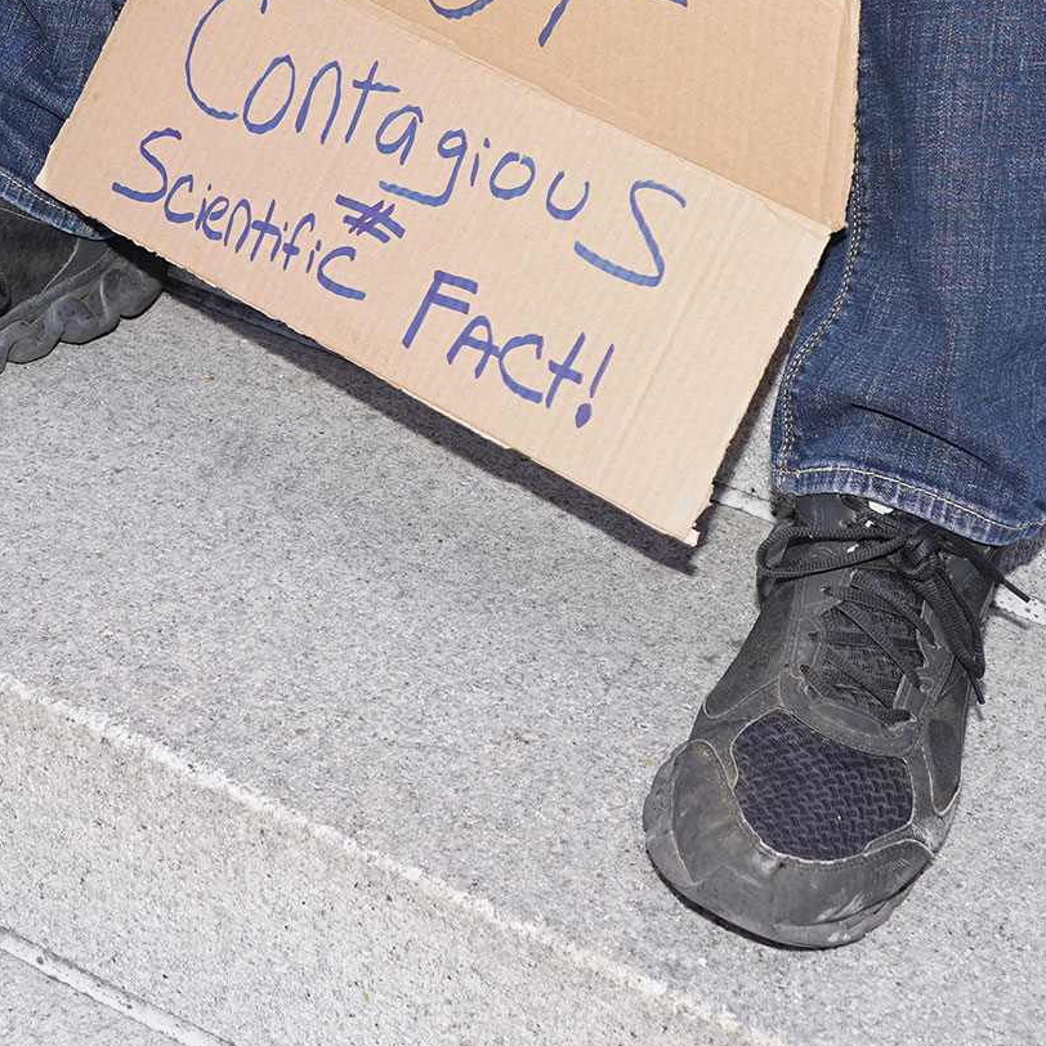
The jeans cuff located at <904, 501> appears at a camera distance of 1.8 m.
